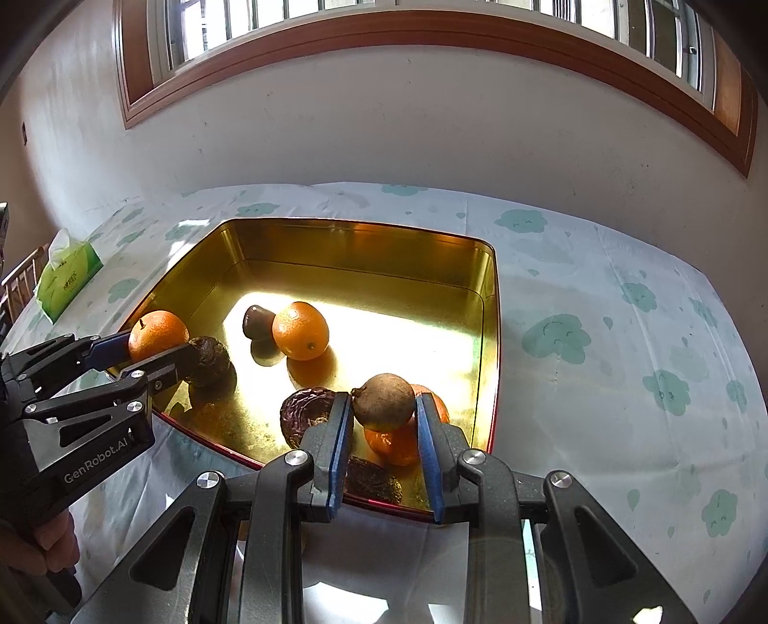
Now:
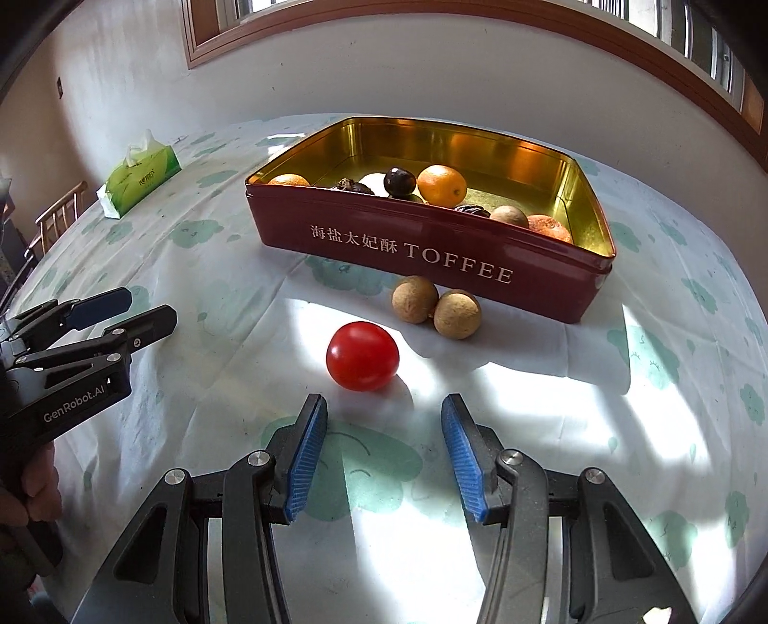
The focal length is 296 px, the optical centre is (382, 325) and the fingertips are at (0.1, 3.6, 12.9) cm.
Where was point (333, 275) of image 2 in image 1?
[189, 464]
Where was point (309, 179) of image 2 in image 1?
[183, 315]
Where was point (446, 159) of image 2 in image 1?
[349, 250]
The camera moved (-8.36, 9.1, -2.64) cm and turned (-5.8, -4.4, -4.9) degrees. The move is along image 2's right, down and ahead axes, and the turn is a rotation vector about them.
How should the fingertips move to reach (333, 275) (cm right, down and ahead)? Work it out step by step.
Match in image 1: (189, 464)
Lens distortion: too large to triangulate
Depth ≈ 18.0 cm
Right of the camera = (x − centre x) × depth / focal length = (333 − 382) × 18.0 / 296 = -3.0 cm
Down from the camera = (y − centre y) × depth / focal length = (275 − 325) × 18.0 / 296 = -3.0 cm
From the fingertips = (right, down, depth) − fingertips = (-3.0, -3.0, 18.0) − (0.1, 3.6, 12.9) = (-3.1, -6.6, 5.1) cm
Would the fingertips close on that exact spot? no
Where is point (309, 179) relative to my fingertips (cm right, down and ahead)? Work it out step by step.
Match in image 1: (183, 315)
Lens distortion: too large to triangulate
Depth ≈ 24.4 cm
Right of the camera ≈ -6.7 cm
Down from the camera ≈ -13.6 cm
From the fingertips = (right, down, depth) − fingertips = (-6.7, -13.6, 24.4) − (0.1, 3.6, 12.9) = (-6.8, -17.2, 11.5) cm
Would the fingertips close on that exact spot? no
